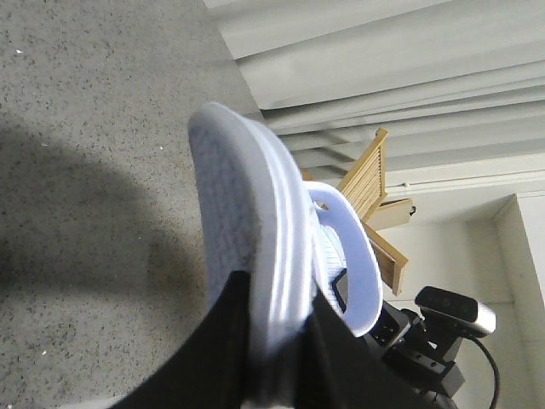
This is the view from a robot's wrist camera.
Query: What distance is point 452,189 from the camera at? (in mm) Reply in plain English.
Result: I'd say 1394 millimeters.
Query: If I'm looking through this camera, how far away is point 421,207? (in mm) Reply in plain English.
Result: Roughly 1551 millimeters from the viewpoint.
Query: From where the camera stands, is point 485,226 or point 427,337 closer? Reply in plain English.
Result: Looks like point 427,337.
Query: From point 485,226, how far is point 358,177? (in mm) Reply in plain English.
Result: I get 1006 millimeters.
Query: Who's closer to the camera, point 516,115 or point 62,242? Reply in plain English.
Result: Point 62,242, I think.
